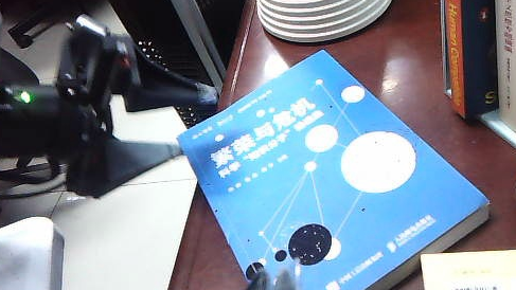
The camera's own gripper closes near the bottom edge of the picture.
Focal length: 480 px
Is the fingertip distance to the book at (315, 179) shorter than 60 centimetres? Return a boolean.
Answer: True
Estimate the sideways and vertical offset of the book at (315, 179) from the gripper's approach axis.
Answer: Right: 0.5 centimetres, then down: 18.4 centimetres
